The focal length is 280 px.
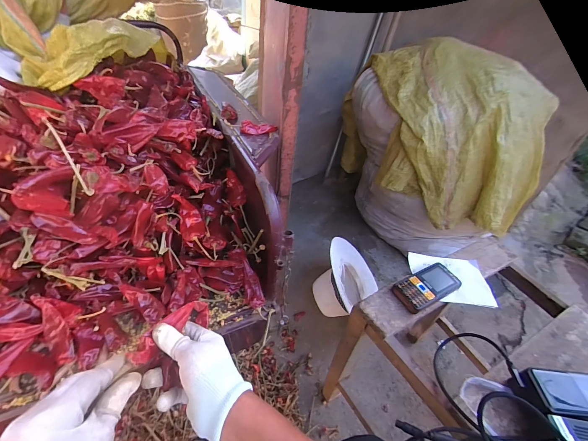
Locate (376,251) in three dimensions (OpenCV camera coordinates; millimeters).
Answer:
(344, 128, 1146)

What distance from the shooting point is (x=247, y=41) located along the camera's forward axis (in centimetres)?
192.6

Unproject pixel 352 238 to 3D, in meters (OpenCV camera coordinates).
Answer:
(0.254, 0.080, 1.207)

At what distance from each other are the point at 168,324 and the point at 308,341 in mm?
606

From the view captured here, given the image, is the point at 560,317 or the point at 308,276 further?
the point at 308,276

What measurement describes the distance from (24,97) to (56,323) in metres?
0.347

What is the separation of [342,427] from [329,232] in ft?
2.271

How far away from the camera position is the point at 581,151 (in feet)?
5.182

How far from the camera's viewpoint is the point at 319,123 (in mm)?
1343

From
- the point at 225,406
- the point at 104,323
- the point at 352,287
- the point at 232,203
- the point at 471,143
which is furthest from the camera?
the point at 352,287

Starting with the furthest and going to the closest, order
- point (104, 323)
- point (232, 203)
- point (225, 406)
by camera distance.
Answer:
point (232, 203) > point (104, 323) > point (225, 406)

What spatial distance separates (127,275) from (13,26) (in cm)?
48.8

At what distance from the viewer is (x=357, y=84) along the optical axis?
3.096ft

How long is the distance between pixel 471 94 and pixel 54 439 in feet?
3.313

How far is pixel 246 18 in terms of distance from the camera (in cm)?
185.7

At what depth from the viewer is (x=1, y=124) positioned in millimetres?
408

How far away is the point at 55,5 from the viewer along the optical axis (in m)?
0.546

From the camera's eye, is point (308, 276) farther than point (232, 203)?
Yes

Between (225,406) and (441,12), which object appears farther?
(441,12)

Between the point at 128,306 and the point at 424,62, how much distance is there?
966 mm

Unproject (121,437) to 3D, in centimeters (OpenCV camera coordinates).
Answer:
(-37.5, 47.3, 60.0)

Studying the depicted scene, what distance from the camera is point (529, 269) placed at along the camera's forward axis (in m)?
1.106

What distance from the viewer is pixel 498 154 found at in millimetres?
770
